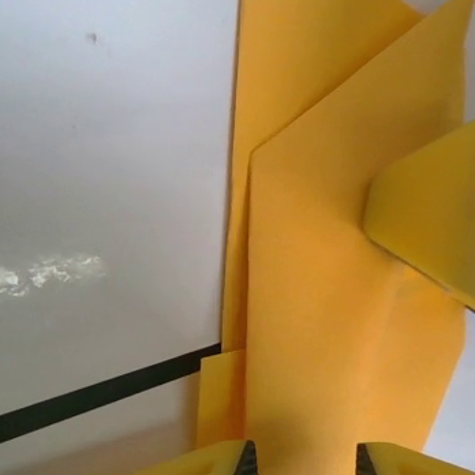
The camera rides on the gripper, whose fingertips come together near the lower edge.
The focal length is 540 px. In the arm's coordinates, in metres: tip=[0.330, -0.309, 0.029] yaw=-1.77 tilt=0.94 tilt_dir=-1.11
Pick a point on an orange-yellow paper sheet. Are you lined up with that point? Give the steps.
Orange-yellow paper sheet: pixel (343, 344)
Where the gripper would land, going straight down: (234, 445)
Error right in the image ≈ 0.030 m
Error up in the image ≈ 0.017 m
Image right, in the arm's axes = (cos(yaw), sin(yaw)) = (cos(-1.77), sin(-1.77)) = (-0.198, -0.980)
Image up, in the arm's axes = (-sin(yaw), cos(yaw)) = (0.980, -0.198)
Move = error right × image right + error up × image up = 0.030 × (-0.198, -0.980) + 0.017 × (0.980, -0.198) = (0.011, -0.033) m
New position = tip + move = (0.330, -0.309) + (0.011, -0.033) = (0.341, -0.342) m
Distance to move = √(0.011² + (-0.033)²) = 0.035 m
Lined up (within 0.02 m)? 0.035 ≥ 0.02, so no
